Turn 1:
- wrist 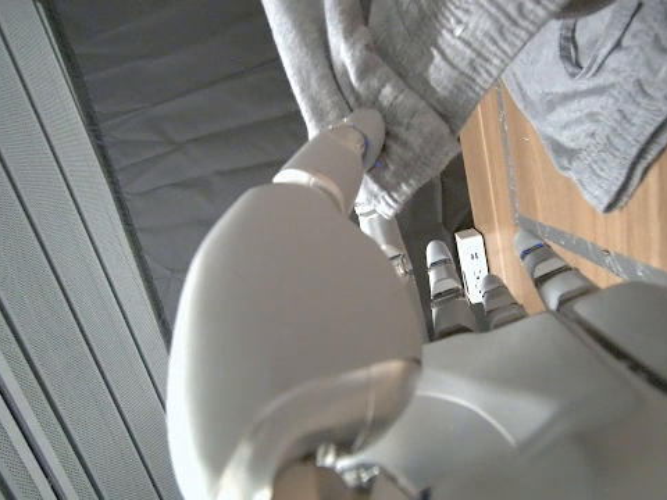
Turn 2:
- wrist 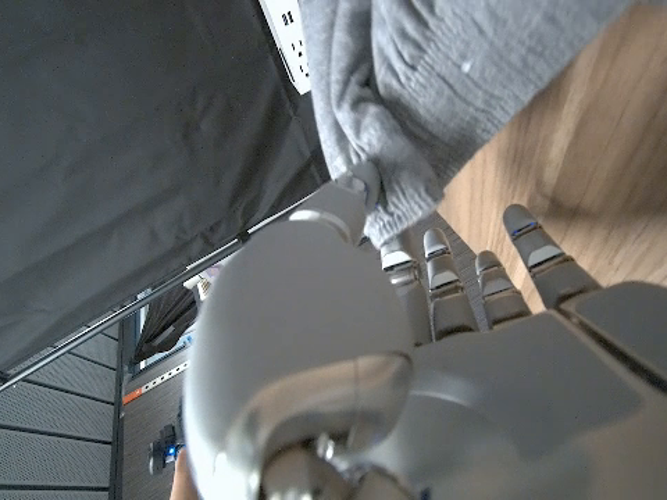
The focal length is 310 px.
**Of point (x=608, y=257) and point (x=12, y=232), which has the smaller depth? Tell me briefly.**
The nearer one is point (x=608, y=257).

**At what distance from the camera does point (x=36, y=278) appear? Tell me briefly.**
Depth: 58.9 cm.

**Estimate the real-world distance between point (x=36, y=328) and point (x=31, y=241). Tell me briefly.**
Close to 18.1 cm.

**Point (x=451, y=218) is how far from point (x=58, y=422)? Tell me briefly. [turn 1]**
About 146.5 cm apart.

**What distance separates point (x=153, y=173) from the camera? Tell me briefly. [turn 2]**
Somewhere near 56.6 cm.

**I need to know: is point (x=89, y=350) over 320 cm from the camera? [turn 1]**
no

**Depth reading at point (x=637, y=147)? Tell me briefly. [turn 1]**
Estimated at 16.9 cm.

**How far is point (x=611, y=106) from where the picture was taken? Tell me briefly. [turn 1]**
18.0 cm, roughly.

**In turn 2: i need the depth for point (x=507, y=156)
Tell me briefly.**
19.0 cm, roughly.

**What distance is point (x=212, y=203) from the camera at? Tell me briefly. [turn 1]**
It's about 76.3 cm away.

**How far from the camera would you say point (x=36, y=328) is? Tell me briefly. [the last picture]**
It's 63.5 cm away.

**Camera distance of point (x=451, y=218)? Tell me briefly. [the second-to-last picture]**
Maybe 67.5 cm.

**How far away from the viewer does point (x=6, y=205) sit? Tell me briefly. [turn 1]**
Close to 115.1 cm.

